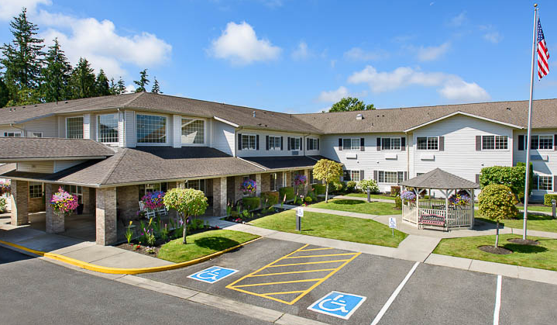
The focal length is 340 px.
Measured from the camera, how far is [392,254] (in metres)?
15.1

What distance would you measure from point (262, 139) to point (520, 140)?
21371 millimetres

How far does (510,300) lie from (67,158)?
19.8m

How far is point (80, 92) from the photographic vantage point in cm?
4983

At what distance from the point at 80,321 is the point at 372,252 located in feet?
37.1

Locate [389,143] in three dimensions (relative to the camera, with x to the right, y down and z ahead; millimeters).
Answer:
(10945, -1910, 34313)

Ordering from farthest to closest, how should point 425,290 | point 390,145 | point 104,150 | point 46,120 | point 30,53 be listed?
point 30,53
point 390,145
point 46,120
point 104,150
point 425,290

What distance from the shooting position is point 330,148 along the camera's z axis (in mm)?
38170

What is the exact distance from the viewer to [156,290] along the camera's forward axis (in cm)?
1096

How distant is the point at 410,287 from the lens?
37.5 ft

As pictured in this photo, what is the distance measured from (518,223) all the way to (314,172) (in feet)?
46.9

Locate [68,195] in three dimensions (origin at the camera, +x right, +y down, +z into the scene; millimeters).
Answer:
(-9839, 1526, 15881)

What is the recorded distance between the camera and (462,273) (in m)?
12.8

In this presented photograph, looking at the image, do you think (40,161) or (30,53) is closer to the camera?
(40,161)

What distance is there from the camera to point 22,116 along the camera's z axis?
26403mm

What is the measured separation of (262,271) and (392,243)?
7.26m

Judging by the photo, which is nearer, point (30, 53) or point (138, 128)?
point (138, 128)

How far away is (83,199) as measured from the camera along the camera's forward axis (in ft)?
75.7

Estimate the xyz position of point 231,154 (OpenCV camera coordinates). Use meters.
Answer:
(-3.62, -0.58, 26.12)

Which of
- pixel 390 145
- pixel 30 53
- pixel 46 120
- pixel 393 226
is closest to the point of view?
pixel 393 226

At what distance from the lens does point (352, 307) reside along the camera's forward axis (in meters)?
9.91

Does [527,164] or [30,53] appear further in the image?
[30,53]

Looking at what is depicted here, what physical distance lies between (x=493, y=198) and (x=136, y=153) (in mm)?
18465
